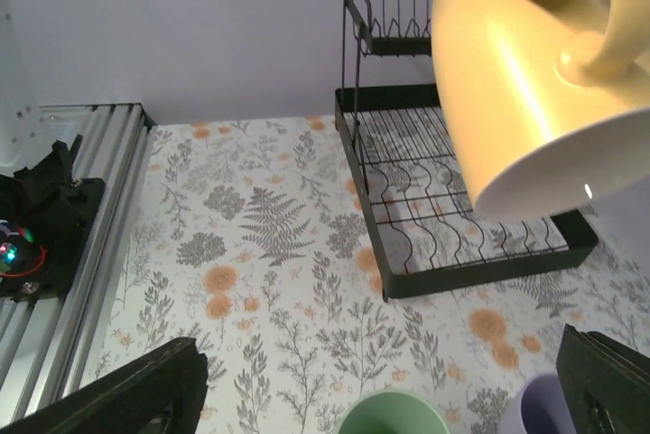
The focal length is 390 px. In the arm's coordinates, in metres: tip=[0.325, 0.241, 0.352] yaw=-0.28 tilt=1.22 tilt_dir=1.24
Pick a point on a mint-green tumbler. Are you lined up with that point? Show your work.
Mint-green tumbler: pixel (393, 411)
Spot straight below the gripper: below the picture
Gap right in the picture: about 0.034 m
Gap up in the picture: about 0.065 m
Picture right, in the arm's axes = (cos(yaw), sin(yaw)) = (cos(-0.28), sin(-0.28)) = (0.961, -0.276)
Picture up, in the arm's axes = (-sin(yaw), cos(yaw)) = (0.276, 0.961)
Move = gap right * picture right + gap up * picture up = 0.034 * (0.961, -0.276) + 0.065 * (0.276, 0.961) = (0.051, 0.053) m
New position = tip + move = (0.325, 0.241) + (0.051, 0.053) = (0.376, 0.294) m
Length of the move = sqrt(0.051^2 + 0.053^2) = 0.074 m
Lined up (within 0.02 m)? 0.074 >= 0.02, so no
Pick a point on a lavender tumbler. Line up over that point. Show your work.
Lavender tumbler: pixel (536, 415)
Spot straight below the gripper: below the picture
Gap right in the picture: about 0.188 m
Gap up in the picture: about 0.088 m
Picture right, in the arm's axes = (cos(yaw), sin(yaw)) = (cos(-0.28), sin(-0.28)) = (0.961, -0.276)
Picture up, in the arm's axes = (-sin(yaw), cos(yaw)) = (0.276, 0.961)
Move = gap right * picture right + gap up * picture up = 0.188 * (0.961, -0.276) + 0.088 * (0.276, 0.961) = (0.205, 0.033) m
New position = tip + move = (0.325, 0.241) + (0.205, 0.033) = (0.530, 0.274) m
Length of the move = sqrt(0.205^2 + 0.033^2) = 0.208 m
Already lined up (within 0.02 m)? 0.208 >= 0.02, so no
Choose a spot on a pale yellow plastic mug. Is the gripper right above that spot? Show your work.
Pale yellow plastic mug: pixel (573, 108)
Spot straight below the gripper: below the picture
Gap right in the picture: about 0.046 m
Gap up in the picture: about 0.058 m
Picture right, in the arm's axes = (cos(yaw), sin(yaw)) = (cos(-0.28), sin(-0.28)) = (0.961, -0.276)
Picture up, in the arm's axes = (-sin(yaw), cos(yaw)) = (0.276, 0.961)
Move = gap right * picture right + gap up * picture up = 0.046 * (0.961, -0.276) + 0.058 * (0.276, 0.961) = (0.060, 0.043) m
New position = tip + move = (0.325, 0.241) + (0.060, 0.043) = (0.385, 0.284) m
Length of the move = sqrt(0.060^2 + 0.043^2) = 0.074 m
Lined up (within 0.02 m)? 0.074 >= 0.02, so no
